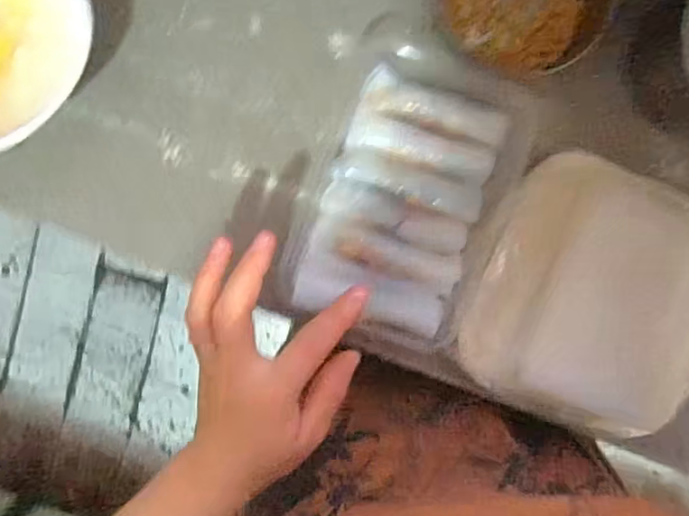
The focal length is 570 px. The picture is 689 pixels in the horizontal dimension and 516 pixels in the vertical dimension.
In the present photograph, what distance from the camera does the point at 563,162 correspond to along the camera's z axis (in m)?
0.339

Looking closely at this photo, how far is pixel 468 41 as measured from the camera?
352 millimetres

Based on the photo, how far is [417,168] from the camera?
1.153 ft

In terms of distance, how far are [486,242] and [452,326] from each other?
56 millimetres

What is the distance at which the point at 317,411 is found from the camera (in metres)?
0.325

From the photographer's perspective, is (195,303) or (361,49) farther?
(361,49)

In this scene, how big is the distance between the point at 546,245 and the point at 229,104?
218 mm

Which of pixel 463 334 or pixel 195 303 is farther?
pixel 463 334

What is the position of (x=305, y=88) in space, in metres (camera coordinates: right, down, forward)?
(-0.024, -0.108, 0.363)

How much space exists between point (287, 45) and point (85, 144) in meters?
0.143

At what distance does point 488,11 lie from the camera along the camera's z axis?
0.349 m

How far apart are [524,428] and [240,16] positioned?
0.334 metres

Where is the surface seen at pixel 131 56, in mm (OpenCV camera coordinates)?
(-133, -127, 360)

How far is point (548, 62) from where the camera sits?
1.099 feet

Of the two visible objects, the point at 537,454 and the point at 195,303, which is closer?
the point at 195,303

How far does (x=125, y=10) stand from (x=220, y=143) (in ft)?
0.323

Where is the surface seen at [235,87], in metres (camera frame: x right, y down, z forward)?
(-0.069, -0.108, 0.362)

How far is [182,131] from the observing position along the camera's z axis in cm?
36.5

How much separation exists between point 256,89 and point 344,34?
6.5 centimetres

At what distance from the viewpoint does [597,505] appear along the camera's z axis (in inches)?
10.21

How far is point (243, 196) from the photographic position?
370 mm
